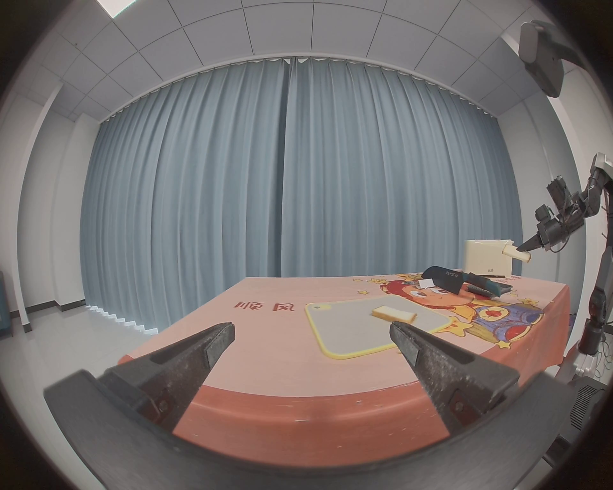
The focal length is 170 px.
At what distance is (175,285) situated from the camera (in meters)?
1.191

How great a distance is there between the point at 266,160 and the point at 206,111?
0.901m

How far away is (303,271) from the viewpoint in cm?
121.4

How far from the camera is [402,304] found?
352 millimetres

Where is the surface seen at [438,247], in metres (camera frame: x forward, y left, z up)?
(1.242, -1.164, -0.020)

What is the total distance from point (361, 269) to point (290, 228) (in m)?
0.610

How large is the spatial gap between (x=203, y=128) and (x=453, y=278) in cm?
194.0

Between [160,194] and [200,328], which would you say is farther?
[160,194]

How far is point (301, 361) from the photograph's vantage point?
0.622 feet

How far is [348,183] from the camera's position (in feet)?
3.966

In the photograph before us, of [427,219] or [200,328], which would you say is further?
[427,219]

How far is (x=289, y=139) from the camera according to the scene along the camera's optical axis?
1.158 m

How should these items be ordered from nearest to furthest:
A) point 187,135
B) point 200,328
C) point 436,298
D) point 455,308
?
point 200,328
point 455,308
point 436,298
point 187,135

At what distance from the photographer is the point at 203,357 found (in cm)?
6.4

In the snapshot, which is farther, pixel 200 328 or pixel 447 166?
pixel 447 166

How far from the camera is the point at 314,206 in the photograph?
47.23 inches

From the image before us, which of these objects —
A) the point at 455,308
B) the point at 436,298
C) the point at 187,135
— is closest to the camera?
the point at 455,308

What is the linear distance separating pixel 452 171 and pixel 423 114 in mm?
672

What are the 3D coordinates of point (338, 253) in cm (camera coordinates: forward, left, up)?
(120.5, -22.8, -5.9)

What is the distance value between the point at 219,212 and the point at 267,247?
475mm

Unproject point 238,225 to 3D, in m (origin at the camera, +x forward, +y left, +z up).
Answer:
(1.189, 0.516, 0.148)

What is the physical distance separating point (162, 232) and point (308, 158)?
4.578 ft

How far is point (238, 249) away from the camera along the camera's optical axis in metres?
1.194
